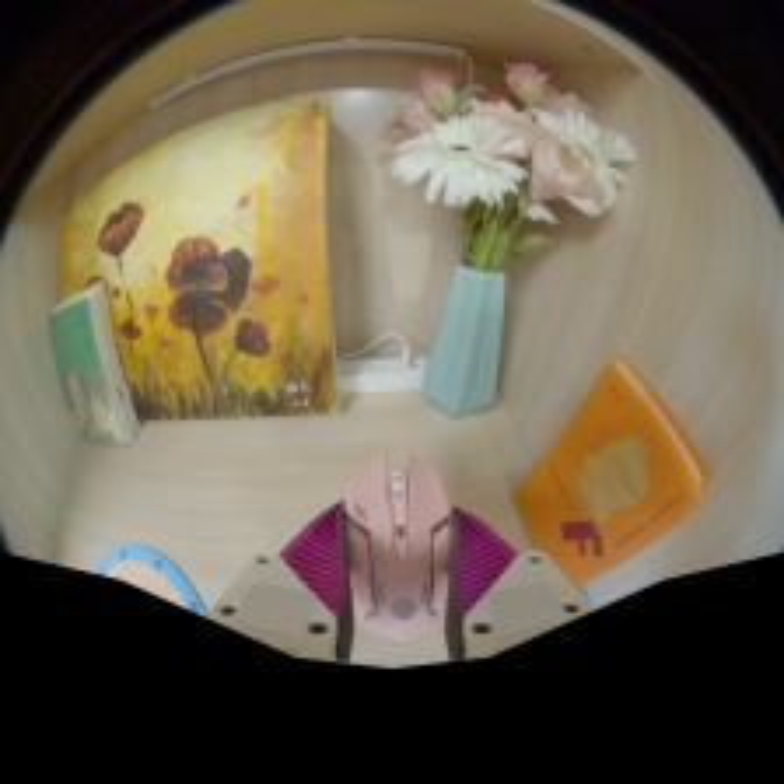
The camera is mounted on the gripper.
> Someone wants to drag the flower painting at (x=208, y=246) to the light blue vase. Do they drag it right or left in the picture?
Right
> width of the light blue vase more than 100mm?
No
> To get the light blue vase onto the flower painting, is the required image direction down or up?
Up
